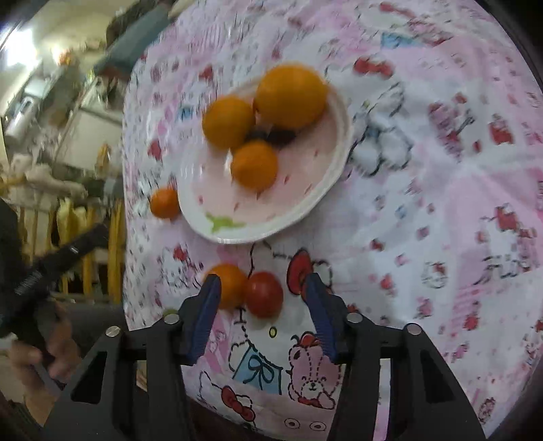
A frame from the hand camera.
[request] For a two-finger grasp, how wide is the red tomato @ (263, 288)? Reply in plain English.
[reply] Measured across, the red tomato @ (263, 288) comes to 30 mm.
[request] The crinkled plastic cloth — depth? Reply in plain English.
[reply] The depth of the crinkled plastic cloth is 109 mm.
